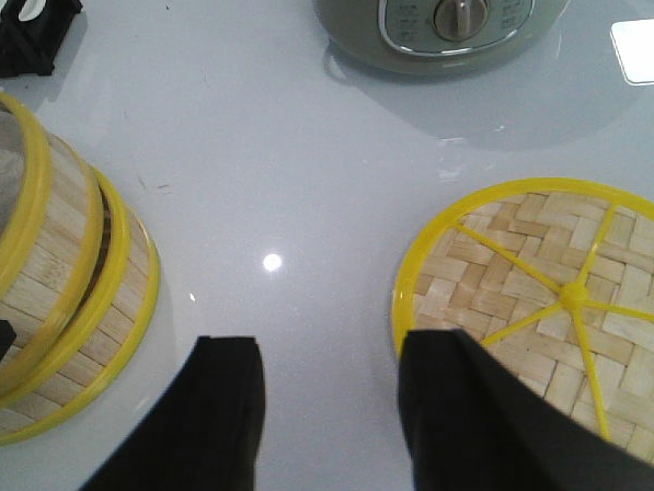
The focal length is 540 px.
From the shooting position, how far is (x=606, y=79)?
0.477m

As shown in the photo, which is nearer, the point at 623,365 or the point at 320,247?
the point at 623,365

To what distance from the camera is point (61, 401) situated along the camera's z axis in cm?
36.9

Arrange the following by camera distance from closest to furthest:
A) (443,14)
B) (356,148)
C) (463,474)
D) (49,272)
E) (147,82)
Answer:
(463,474)
(49,272)
(443,14)
(356,148)
(147,82)

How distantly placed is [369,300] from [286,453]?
0.390 feet

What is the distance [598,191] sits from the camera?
0.397 m

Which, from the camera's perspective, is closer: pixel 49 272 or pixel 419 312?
pixel 49 272

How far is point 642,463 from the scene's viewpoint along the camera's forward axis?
66mm

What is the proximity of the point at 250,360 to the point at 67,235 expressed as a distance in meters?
0.267

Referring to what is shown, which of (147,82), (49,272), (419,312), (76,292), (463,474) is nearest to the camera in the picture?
(463,474)

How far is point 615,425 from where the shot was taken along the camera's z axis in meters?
0.312

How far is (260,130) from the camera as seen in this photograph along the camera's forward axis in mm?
502

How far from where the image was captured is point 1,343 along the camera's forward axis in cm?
27.3

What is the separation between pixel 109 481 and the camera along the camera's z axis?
67mm

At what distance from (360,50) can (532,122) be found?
0.162m

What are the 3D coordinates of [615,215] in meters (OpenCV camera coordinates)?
(0.200, -0.021, 0.380)

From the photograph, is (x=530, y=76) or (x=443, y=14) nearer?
(x=443, y=14)

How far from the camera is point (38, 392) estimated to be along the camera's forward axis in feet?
1.141

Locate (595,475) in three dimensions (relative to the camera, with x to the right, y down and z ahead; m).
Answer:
(0.031, 0.026, 0.063)

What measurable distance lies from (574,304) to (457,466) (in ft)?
0.964

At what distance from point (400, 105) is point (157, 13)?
1.052 ft

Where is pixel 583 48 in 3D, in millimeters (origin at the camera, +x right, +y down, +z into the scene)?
(236, -181, 499)

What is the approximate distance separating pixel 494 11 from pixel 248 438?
0.416 meters
